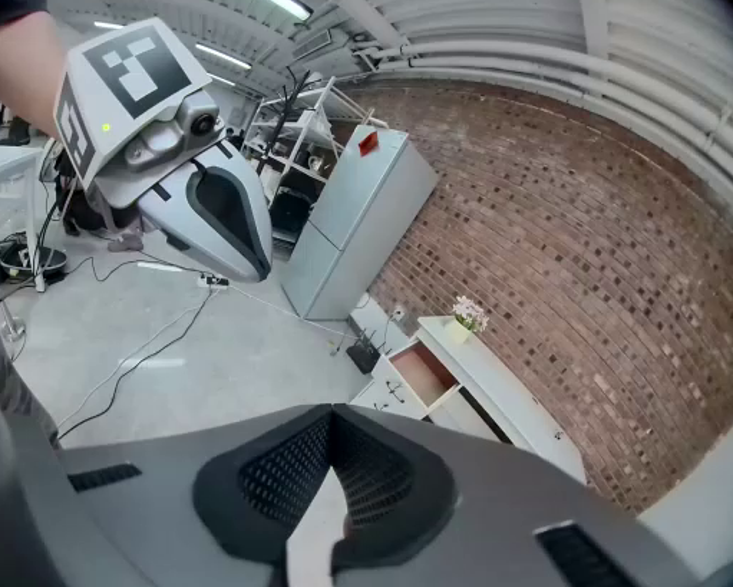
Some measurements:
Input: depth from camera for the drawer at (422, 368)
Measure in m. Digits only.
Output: 1.12
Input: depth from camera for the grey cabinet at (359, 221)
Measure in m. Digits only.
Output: 1.40
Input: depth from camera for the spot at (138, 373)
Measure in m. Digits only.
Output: 0.64
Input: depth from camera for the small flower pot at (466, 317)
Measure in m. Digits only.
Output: 1.01
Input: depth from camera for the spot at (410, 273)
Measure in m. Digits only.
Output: 1.79
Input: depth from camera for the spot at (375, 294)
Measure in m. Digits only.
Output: 1.99
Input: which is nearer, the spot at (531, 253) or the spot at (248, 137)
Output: spot at (531, 253)
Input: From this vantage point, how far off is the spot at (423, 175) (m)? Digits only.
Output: 1.48
